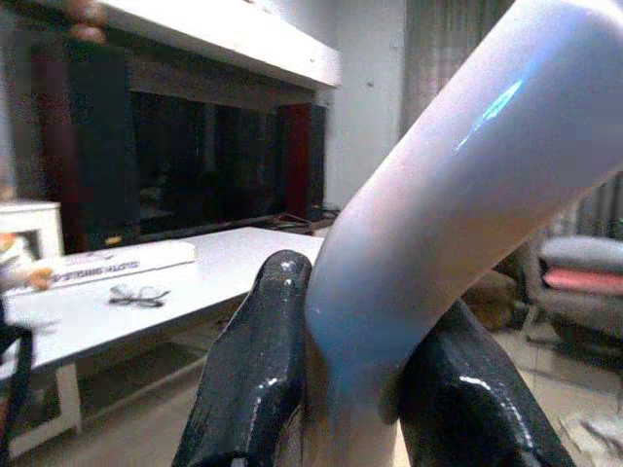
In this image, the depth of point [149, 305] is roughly 81.9 cm.
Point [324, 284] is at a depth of 6.5 cm.
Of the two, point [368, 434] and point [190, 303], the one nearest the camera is point [368, 434].
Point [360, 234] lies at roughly 6.1 cm from the camera.
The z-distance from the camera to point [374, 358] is 6.4 cm.
